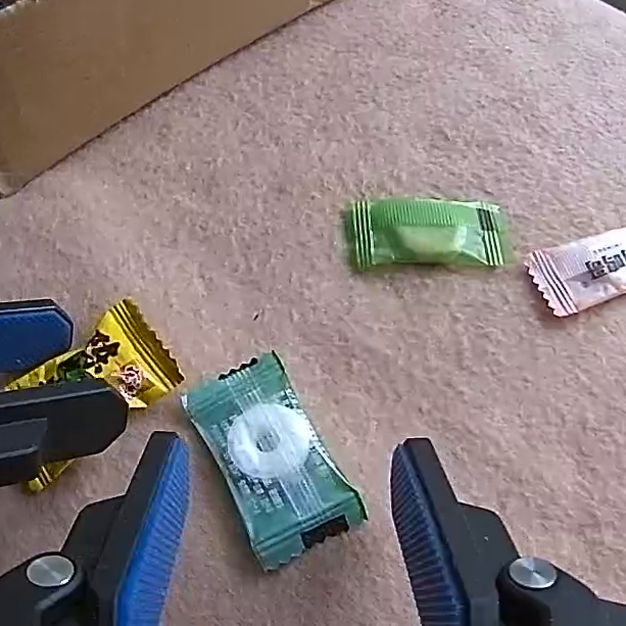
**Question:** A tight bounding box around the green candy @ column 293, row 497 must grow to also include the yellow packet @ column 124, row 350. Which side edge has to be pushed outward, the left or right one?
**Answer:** Left

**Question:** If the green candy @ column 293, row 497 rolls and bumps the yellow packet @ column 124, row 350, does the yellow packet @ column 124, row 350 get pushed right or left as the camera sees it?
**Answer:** Left

